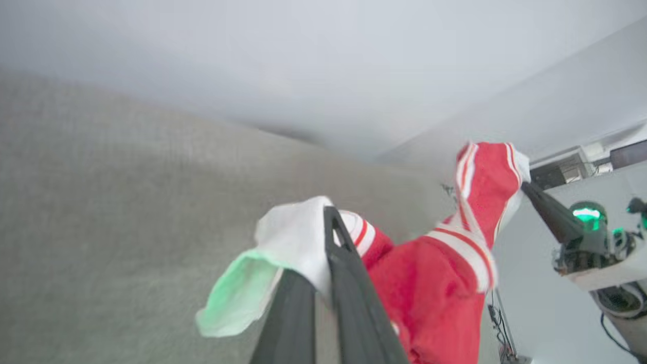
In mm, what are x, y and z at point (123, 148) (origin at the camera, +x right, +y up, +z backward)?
(-158, 26, -196)

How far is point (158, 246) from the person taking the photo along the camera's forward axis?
0.622 ft

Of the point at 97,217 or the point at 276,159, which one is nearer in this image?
the point at 97,217

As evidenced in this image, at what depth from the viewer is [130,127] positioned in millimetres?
205

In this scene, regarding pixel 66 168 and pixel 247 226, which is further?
pixel 247 226

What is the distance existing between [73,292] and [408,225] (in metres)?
0.465

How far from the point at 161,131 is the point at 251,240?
128mm

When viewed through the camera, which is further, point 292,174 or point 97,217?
point 292,174

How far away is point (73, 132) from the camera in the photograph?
0.578ft

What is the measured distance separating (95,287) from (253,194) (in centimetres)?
14.1

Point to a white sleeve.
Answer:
[294,239]

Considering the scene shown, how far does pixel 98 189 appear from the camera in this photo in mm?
175

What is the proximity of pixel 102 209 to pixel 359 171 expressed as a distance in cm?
34.1

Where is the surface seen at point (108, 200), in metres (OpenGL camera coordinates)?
(-0.154, -0.013, -0.178)

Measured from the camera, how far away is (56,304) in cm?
14.1

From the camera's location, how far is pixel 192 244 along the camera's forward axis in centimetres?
20.6

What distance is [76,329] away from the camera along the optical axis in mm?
144

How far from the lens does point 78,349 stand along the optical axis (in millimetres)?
141
